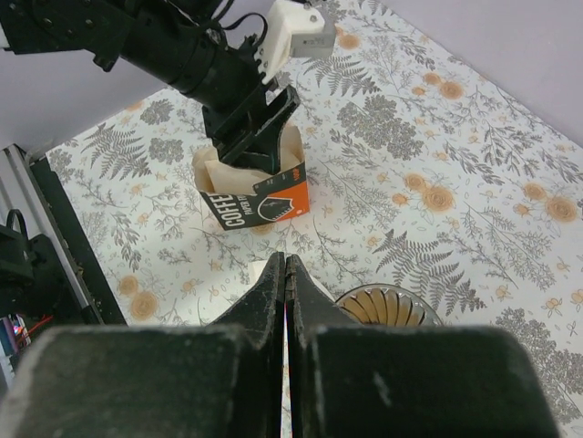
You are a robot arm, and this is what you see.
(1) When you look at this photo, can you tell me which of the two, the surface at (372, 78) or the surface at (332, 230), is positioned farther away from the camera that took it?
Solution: The surface at (372, 78).
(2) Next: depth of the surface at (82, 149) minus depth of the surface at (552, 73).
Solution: Around 88 mm.
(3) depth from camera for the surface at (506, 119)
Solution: Around 582 mm.
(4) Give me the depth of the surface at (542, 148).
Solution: Around 553 mm.
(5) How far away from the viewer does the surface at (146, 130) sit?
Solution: Around 629 mm.
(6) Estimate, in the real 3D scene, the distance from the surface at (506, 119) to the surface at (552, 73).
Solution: Around 83 mm.
